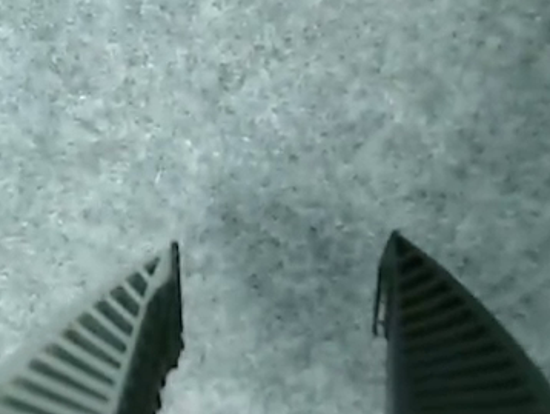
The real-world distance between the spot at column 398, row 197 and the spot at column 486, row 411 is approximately fifty-nine millimetres.
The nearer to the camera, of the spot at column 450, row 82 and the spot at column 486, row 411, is the spot at column 486, row 411.
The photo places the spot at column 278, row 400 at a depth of one hundred forty-nine millimetres.
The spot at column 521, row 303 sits one hundred forty-three millimetres from the camera.
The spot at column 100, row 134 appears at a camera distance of one hundred forty-two millimetres.
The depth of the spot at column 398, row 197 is one hundred forty millimetres.
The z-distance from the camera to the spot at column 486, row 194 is one hundred thirty-nine millimetres.
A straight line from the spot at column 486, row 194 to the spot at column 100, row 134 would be seventy-nine millimetres long.
